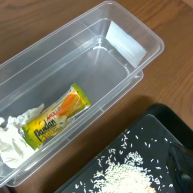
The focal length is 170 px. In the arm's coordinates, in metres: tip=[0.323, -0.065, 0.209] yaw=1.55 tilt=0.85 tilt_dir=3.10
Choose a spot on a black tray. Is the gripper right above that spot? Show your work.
Black tray: at (165, 129)
Where the gripper would land: (74, 169)
Error right in the picture ≈ 0.168 m
Error up in the picture ≈ 0.070 m
Picture right, in the arm's axes = (cos(yaw), sin(yaw)) = (cos(1.55), sin(1.55)) = (0.021, 1.000)
Picture up, in the arm's axes = (-sin(yaw), cos(yaw)) = (-1.000, 0.021)
Move = error right × picture right + error up × picture up = 0.168 × (0.021, 1.000) + 0.070 × (-1.000, 0.021) = (-0.066, 0.169) m
Goal = tip + move = (0.323, -0.065) + (-0.066, 0.169) = (0.257, 0.104) m
Length of the move = √((-0.066)² + 0.169²) = 0.181 m
Lined up (within 0.02 m)? 0.181 ≥ 0.02, so no
